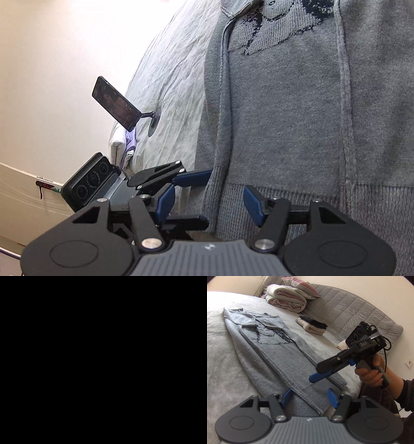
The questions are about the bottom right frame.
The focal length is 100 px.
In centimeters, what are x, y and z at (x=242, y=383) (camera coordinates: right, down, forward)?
(-10.3, 2.5, 12.2)

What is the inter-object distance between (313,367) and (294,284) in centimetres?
123.9

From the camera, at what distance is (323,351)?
1.450ft

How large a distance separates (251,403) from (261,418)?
3.5 centimetres

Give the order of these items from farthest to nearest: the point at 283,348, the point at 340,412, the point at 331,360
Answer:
the point at 283,348, the point at 331,360, the point at 340,412

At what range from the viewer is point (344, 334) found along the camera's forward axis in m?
0.901

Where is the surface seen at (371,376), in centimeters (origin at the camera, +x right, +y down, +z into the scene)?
(15.7, 2.4, 20.6)

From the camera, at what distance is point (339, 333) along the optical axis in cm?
92.9

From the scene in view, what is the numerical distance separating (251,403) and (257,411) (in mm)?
24

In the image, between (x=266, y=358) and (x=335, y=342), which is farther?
(x=335, y=342)

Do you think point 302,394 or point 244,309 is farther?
point 244,309

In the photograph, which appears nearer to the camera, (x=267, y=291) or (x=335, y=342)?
(x=335, y=342)

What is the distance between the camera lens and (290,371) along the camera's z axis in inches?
8.01

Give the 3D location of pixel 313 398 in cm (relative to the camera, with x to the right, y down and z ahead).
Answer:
(0.8, 5.9, 17.5)

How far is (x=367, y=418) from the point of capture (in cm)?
5.3

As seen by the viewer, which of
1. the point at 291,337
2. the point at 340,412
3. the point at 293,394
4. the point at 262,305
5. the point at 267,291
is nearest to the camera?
the point at 340,412

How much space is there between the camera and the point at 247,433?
0.038 metres

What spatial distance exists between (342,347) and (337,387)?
50.8cm

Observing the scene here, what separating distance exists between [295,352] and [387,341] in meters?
0.893

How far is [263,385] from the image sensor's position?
0.451ft

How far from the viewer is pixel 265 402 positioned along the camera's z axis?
87 millimetres

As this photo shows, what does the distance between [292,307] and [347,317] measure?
674 mm

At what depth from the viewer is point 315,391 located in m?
0.196
